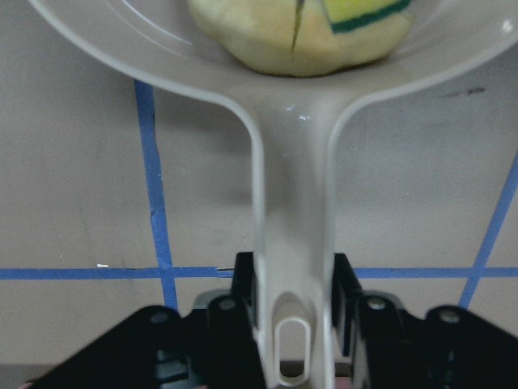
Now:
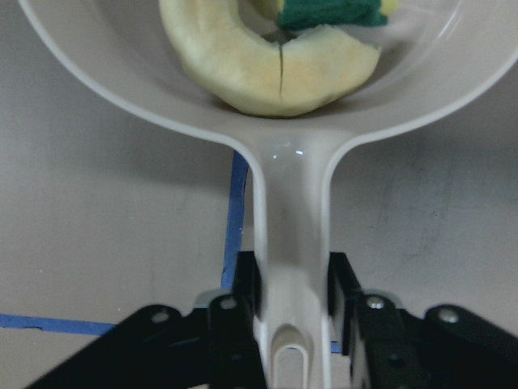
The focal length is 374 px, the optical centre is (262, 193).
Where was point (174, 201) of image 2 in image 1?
[90, 152]
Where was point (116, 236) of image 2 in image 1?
[41, 190]
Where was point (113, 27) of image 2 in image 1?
out of view
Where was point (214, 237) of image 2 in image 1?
[137, 184]
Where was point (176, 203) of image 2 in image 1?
[93, 154]
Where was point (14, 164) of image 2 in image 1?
out of view
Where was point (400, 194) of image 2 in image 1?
hidden
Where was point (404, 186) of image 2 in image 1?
hidden
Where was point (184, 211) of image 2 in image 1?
[102, 162]
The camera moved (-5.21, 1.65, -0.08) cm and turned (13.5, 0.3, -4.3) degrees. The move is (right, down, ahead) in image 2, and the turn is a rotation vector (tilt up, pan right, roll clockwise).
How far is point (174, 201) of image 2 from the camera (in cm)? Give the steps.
Same point in image 1: (90, 152)
Lens distortion: small
With the camera's turn undone = (90, 152) rotated by (-13.5, -0.3, 4.3) degrees = (88, 228)
Shift in x = 88 - 174 = -86 px
Pixels from centre = 88 - 262 = -174 px
Depth = (focal length * move right - pixels from centre * move ahead) / shift = (374 * (-5.21) - (-174) * (-0.08)) / (-86) = (-1948.54 - 13.92) / (-86) = -1962.46 / (-86) = 22.8 cm
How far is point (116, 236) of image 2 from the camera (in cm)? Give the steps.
Same point in image 1: (41, 190)
Lens distortion: small
With the camera's turn undone = (41, 190) rotated by (-13.5, -0.3, 4.3) degrees = (31, 262)
Shift in x = 31 - 116 = -85 px
Pixels from centre = 31 - 262 = -231 px
Depth = (focal length * move right - pixels from centre * move ahead) / shift = (374 * (-5.21) - (-231) * (-0.08)) / (-85) = (-1948.54 - 18.48) / (-85) = -1967.02 / (-85) = 23.1 cm
